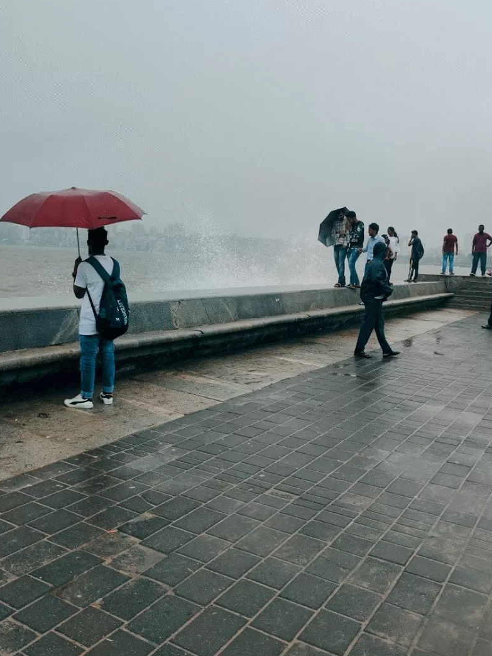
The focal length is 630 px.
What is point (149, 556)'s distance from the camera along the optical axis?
3389 millimetres

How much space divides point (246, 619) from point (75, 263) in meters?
4.04

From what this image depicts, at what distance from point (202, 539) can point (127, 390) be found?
3495 mm

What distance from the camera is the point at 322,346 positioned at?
34.5 ft

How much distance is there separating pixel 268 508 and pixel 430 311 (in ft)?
50.4

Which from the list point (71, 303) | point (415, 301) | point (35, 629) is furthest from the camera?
point (415, 301)

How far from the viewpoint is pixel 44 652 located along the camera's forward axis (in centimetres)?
259

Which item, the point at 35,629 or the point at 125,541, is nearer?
the point at 35,629

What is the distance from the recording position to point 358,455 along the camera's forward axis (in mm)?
5065

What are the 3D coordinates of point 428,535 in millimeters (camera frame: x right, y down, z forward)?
(1084, 1232, 3734)

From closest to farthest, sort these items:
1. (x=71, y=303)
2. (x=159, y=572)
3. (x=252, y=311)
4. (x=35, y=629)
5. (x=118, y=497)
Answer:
(x=35, y=629) < (x=159, y=572) < (x=118, y=497) < (x=71, y=303) < (x=252, y=311)

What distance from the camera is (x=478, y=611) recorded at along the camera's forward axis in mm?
2992

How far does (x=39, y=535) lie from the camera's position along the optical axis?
3555mm

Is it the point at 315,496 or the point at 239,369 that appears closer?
the point at 315,496

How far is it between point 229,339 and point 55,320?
3.07 meters

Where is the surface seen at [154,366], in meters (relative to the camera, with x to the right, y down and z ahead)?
(-1.15, 0.49, 7.96)

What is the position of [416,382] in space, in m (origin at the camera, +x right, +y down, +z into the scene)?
(2.17, 0.70, 8.01)

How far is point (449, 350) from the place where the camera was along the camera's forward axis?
11.0 meters

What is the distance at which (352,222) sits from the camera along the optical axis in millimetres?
13325

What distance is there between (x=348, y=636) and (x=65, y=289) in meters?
56.0

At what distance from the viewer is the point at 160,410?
20.2 ft

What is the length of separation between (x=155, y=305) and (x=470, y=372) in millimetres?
4525
